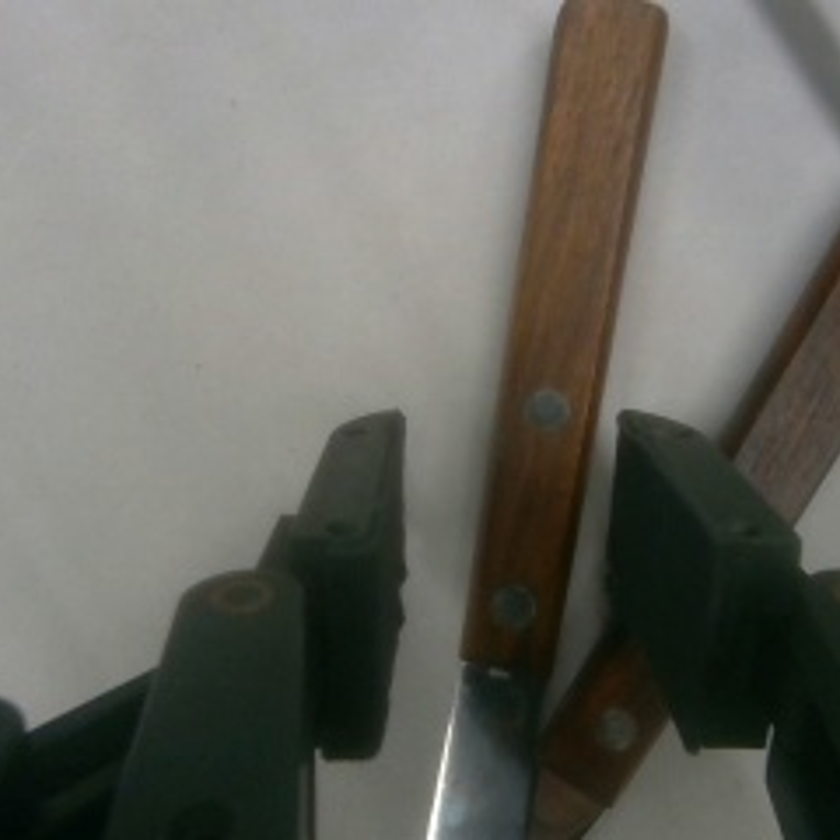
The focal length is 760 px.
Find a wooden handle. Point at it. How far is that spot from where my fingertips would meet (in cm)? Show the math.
Where the fingertips would meet: at (500, 464), depth: about 11.2 cm
Wooden handle: at (540, 334), depth: about 10.8 cm
Ahead = object depth - fingertip depth = 10.8 - 11.2 = -0.4 cm
Right of the fingertips: about 0.5 cm
Down from the fingertips: about -1.9 cm
Straight-line distance = sqrt(ahead^2 + right^2 + down^2) = sqrt((-0.4)^2 + 0.5^2 + (-1.9)^2) = 2.0 cm
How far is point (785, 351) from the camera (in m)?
0.108
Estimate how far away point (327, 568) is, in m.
0.069
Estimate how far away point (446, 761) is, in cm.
11.1
